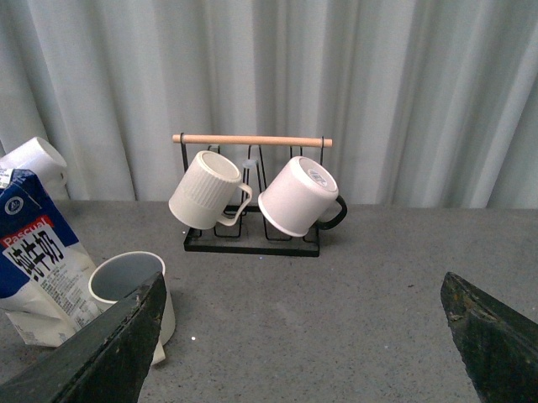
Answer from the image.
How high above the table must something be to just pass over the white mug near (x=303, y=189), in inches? 6.4 inches
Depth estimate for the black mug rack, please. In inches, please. 23.6 inches
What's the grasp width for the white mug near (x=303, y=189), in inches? 4.5 inches
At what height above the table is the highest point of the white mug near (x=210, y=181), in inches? 6.4 inches
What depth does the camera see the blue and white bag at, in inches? 13.2 inches
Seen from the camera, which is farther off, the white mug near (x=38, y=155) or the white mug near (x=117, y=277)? The white mug near (x=38, y=155)
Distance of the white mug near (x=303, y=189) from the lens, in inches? 18.0 inches
